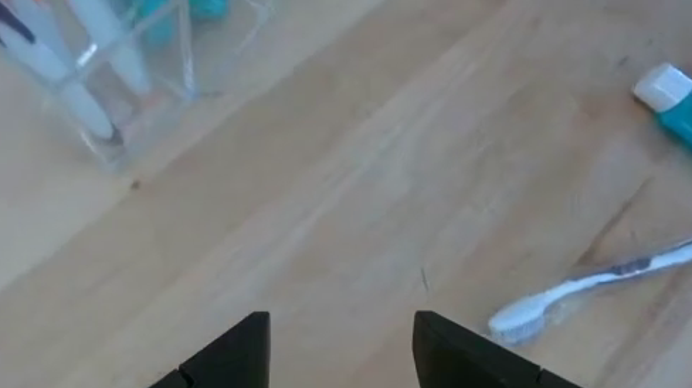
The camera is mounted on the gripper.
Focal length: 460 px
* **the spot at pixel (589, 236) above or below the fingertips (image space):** above
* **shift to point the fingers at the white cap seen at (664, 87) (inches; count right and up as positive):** (8.3, 2.1)
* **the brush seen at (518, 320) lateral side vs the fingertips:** right
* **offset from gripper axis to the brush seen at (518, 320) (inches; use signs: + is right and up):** (4.0, -2.3)
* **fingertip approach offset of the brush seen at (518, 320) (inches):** 4.3
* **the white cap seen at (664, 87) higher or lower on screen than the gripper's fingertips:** higher
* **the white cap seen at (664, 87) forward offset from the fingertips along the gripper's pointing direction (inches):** 7.7
